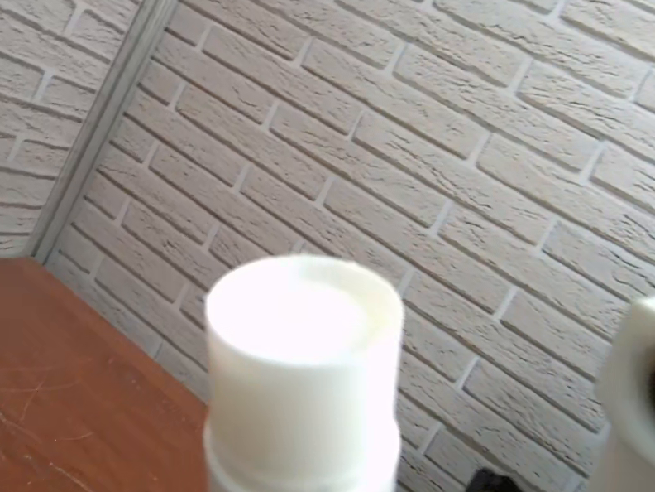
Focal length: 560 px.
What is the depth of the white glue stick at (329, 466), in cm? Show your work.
Real size ≈ 2.3 cm
Endpoints: (207, 465), (396, 468)
Apparent size = √((396 − 207)² + (468 − 465)²) = 189 px
Distance = focal length × real size / apparent size = 560 × 2.3 / 189 = 6.8 cm
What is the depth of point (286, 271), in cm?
7.1
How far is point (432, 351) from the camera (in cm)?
70.4
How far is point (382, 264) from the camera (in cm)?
72.8
